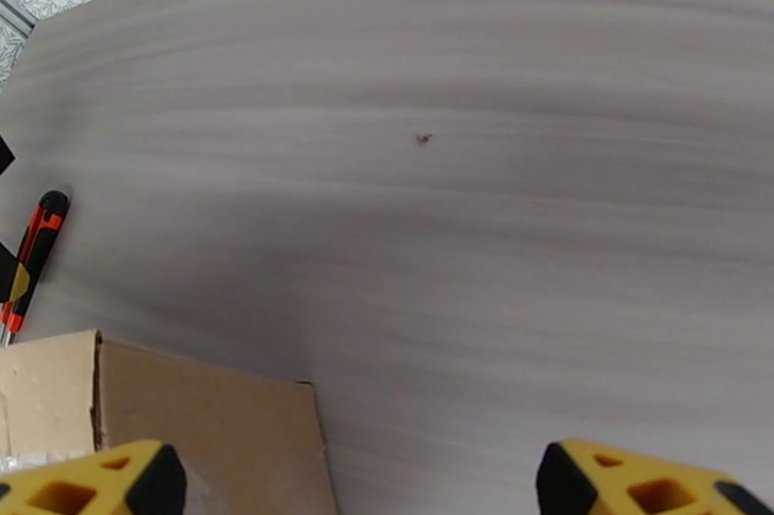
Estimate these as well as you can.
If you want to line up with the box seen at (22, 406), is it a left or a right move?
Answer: Left
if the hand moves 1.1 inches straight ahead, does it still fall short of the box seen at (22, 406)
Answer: Yep
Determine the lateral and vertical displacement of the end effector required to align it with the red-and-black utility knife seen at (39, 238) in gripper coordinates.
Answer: Left by 0.301 meters and down by 0.116 meters
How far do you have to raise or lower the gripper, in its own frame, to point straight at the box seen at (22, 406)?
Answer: Down by 0.041 meters
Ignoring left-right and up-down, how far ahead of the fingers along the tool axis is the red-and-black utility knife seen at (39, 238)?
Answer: 0.289 meters
